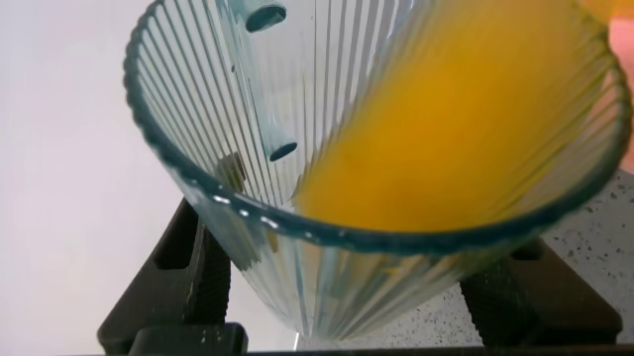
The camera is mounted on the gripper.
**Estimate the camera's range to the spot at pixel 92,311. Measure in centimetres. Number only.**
36.2

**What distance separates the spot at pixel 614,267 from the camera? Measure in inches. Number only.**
6.0

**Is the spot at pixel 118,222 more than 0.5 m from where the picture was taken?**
No

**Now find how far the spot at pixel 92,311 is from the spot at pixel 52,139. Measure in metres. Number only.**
0.199

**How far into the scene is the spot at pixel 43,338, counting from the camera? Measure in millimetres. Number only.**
352

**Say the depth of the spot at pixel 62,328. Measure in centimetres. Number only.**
35.7

